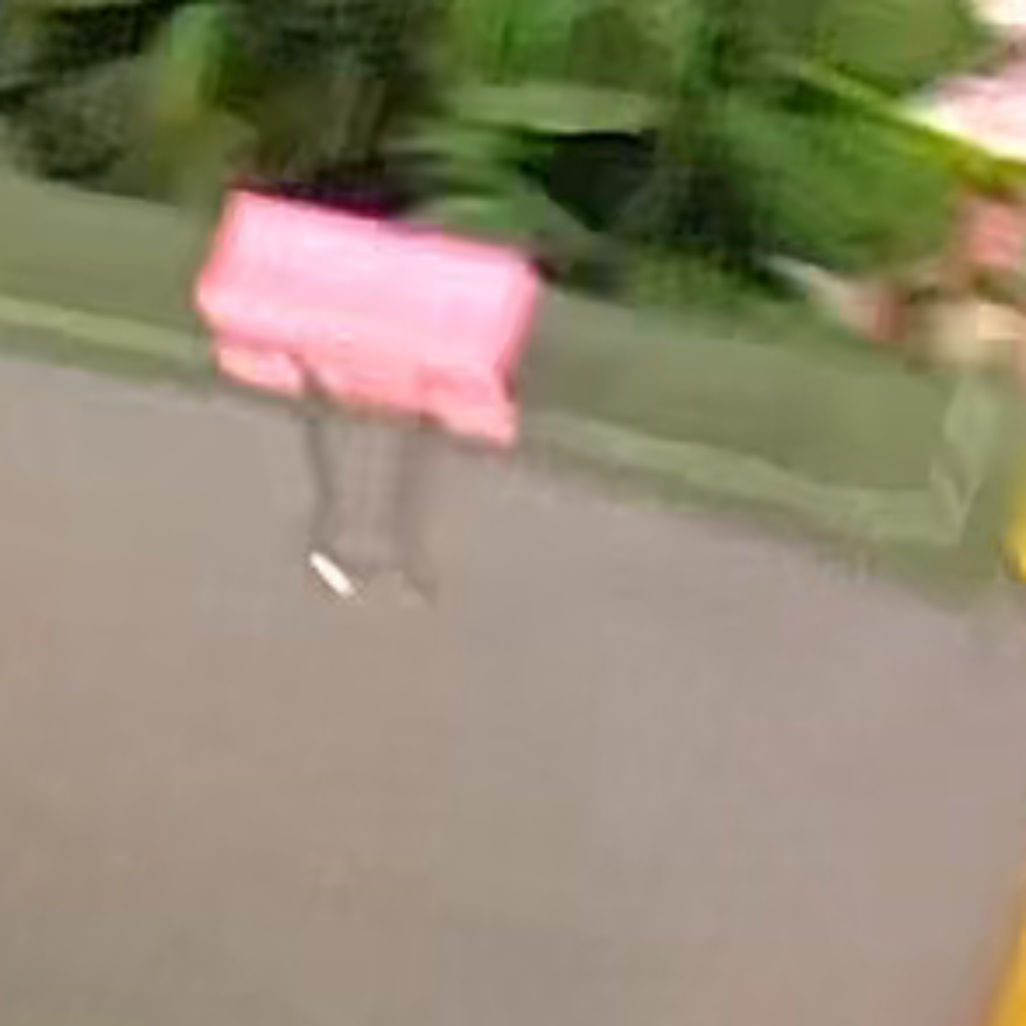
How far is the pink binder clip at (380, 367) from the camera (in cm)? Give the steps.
Endpoints: (344, 206), (344, 601)
True size ≈ 4.2 cm
Size in the image = 601 - 206 = 395 px
Focal length ≈ 2670 px
Distance = focal length × true size / size in the image = 2670 × 4.2 / 395 = 28.4 cm
